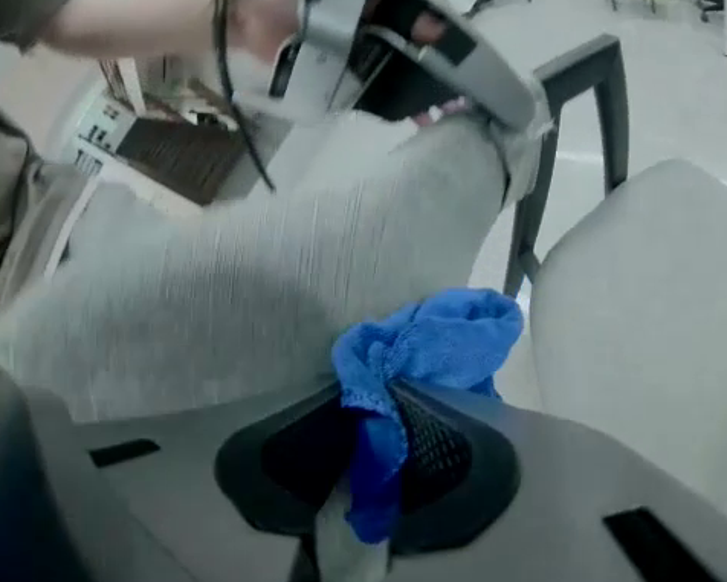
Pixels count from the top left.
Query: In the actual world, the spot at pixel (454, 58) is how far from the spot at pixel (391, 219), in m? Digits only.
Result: 0.090
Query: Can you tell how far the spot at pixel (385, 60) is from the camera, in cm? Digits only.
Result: 10.6
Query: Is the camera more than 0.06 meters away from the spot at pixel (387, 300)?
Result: yes
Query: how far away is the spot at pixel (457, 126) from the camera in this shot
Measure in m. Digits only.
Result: 0.110
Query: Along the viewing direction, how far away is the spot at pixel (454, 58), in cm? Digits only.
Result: 7.6
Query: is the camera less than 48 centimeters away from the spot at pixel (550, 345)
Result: yes
